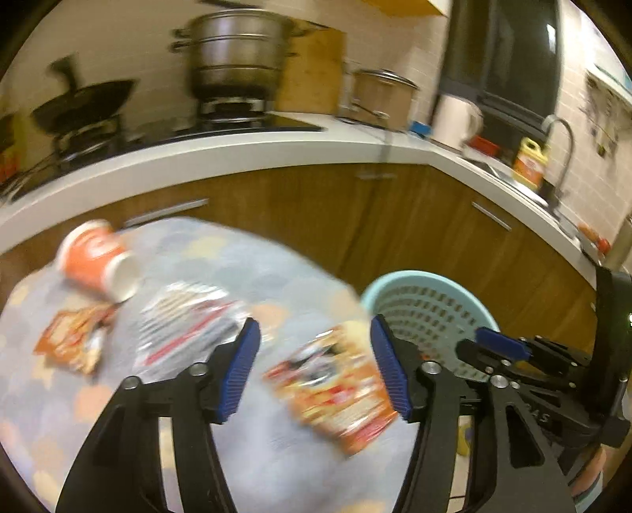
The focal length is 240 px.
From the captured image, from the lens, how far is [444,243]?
734mm

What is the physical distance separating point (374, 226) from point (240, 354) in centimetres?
69.8

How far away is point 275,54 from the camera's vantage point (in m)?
0.43

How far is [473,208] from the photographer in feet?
2.00

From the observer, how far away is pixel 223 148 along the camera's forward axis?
0.33m

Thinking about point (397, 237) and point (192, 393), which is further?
point (397, 237)

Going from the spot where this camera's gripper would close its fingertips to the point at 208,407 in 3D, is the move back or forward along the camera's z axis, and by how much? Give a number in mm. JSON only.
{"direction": "back", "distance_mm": 72}

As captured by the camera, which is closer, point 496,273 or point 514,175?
point 496,273

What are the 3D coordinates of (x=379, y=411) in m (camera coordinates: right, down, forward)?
(0.050, 0.118, 0.160)

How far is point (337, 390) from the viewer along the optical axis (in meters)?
0.18

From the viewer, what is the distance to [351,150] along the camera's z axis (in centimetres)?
48.1

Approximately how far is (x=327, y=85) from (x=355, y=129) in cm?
43.7

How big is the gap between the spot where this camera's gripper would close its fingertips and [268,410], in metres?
0.10

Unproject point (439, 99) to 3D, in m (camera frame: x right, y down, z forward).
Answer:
(0.706, -0.927, 1.026)

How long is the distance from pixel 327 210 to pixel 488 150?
968 millimetres

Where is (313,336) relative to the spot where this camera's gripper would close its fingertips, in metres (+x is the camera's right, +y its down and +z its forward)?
(-0.002, 0.038, 0.098)

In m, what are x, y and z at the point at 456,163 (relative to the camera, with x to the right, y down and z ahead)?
(0.423, -0.298, 0.602)

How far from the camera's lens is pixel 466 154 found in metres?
0.88

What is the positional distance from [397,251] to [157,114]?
3.429 feet

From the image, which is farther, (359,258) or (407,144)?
(359,258)

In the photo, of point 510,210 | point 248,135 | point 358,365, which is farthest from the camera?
point 510,210

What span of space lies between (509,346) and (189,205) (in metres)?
0.46

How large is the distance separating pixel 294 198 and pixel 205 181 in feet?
0.64

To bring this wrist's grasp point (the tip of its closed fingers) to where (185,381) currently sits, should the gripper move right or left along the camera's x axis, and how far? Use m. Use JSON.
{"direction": "left", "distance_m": 0.043}

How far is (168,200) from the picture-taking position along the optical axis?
1.088 ft

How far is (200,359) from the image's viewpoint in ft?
0.57

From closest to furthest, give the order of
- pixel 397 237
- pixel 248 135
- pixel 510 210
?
pixel 248 135, pixel 510 210, pixel 397 237
